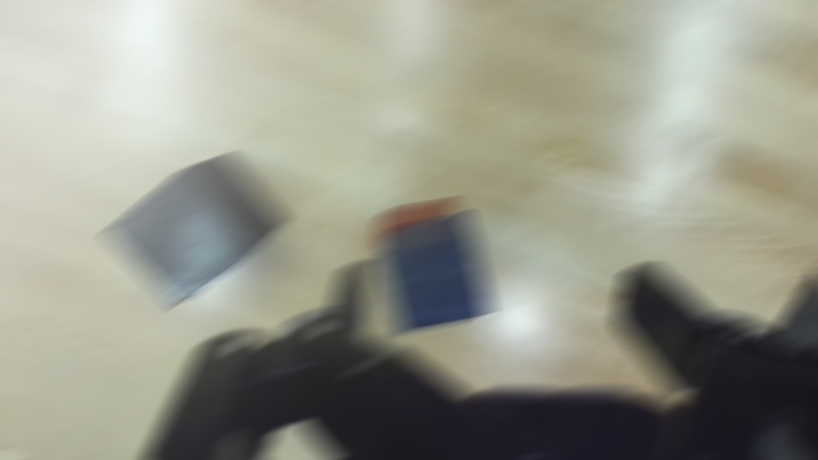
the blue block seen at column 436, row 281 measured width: 5.0 cm.
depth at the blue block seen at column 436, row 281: 25.8 cm.
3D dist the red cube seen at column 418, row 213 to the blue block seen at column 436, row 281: 8.5 cm.
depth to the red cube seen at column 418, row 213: 33.2 cm.
